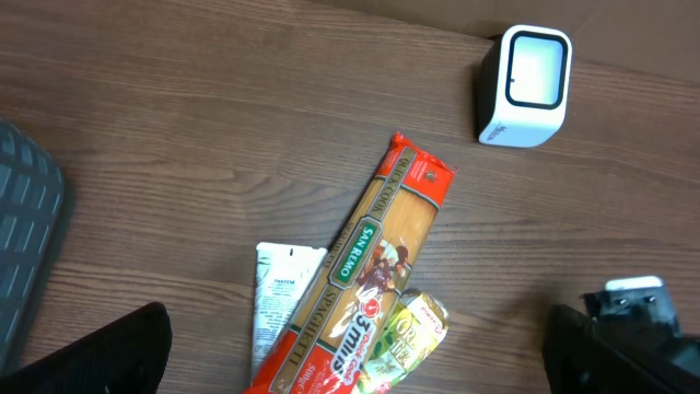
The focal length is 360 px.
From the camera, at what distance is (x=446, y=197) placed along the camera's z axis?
43.4cm

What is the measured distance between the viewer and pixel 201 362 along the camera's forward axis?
0.35 m

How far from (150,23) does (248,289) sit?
350 millimetres

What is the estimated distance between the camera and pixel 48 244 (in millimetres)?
343

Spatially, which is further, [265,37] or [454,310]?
[265,37]

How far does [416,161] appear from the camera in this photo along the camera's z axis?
40.1 centimetres

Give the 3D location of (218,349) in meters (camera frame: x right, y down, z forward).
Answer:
(-0.135, 0.152, 0.355)

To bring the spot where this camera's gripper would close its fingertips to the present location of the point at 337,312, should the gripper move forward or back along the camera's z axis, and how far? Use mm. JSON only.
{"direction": "forward", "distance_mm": 221}

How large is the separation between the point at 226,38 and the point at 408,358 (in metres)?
0.43

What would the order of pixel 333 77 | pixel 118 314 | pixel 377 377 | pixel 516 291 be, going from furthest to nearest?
pixel 333 77 > pixel 516 291 > pixel 118 314 > pixel 377 377

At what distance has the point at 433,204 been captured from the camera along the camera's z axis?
0.39 m

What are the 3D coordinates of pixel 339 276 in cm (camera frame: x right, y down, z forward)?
(-1.2, 7.3, 33.4)

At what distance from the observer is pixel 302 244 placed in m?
0.39

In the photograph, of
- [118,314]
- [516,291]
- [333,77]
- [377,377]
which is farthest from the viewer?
[333,77]

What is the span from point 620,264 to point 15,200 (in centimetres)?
63.8

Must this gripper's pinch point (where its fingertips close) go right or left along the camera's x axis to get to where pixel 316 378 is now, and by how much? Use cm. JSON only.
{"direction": "left", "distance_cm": 2.8}

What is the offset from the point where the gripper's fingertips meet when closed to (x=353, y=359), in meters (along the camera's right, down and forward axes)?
(0.002, 0.104, 0.208)

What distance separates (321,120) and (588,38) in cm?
38.8

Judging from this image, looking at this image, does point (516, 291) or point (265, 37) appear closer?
point (516, 291)

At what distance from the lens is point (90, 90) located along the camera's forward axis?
1.328ft

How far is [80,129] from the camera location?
0.39 metres

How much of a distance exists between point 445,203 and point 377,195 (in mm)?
100

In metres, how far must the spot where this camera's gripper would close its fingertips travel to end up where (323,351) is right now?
0.23

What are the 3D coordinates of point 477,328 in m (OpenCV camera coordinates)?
(0.140, 0.147, 0.397)

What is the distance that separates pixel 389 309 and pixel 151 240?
0.26 m

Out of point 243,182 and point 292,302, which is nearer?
point 292,302

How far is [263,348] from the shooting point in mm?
341
